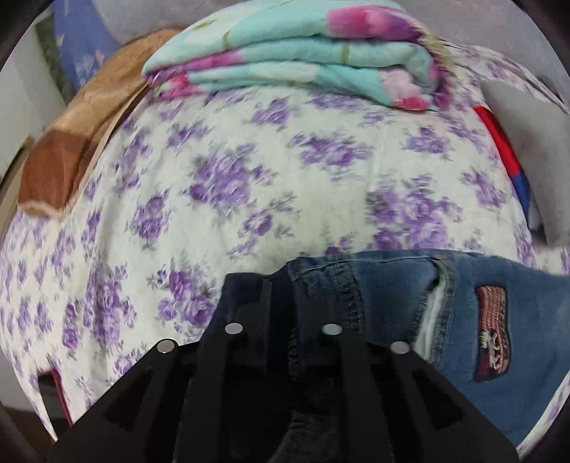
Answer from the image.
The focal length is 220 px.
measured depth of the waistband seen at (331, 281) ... 4.4 inches.
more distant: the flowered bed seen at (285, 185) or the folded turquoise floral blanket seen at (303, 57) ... The folded turquoise floral blanket.
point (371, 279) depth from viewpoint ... 4.2 inches.
